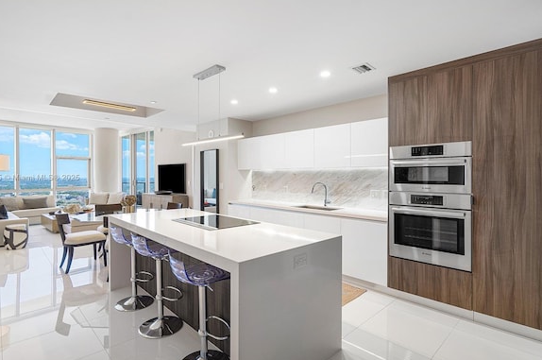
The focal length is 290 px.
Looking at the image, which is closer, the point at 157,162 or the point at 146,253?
the point at 146,253

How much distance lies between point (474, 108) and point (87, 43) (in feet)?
11.7

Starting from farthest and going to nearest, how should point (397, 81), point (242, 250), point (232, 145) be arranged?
point (232, 145) → point (397, 81) → point (242, 250)

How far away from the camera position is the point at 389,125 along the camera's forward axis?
3.36 m

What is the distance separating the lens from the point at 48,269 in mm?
4042

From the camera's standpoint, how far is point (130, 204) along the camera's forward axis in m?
4.84

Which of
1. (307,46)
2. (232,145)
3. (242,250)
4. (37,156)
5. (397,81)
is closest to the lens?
(242,250)

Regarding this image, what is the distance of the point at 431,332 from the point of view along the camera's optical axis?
2.67 meters

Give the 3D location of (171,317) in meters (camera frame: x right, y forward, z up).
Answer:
(-0.97, 2.76, -1.33)

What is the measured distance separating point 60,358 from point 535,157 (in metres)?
4.14

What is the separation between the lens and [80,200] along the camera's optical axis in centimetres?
876

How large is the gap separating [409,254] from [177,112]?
13.6 ft

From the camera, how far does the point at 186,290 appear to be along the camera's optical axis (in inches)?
108

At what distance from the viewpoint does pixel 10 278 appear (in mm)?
3676

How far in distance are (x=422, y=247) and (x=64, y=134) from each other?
10.0 meters

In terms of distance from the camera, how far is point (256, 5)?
1.91 meters

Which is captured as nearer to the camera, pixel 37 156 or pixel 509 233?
pixel 509 233

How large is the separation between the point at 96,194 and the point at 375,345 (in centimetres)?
832

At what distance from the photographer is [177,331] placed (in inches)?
101

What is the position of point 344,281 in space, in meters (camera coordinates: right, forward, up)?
(0.98, 3.90, -1.36)

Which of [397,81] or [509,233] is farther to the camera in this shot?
[397,81]

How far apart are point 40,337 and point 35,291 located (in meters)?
1.25

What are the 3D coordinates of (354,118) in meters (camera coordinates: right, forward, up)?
(1.23, 4.30, 0.91)
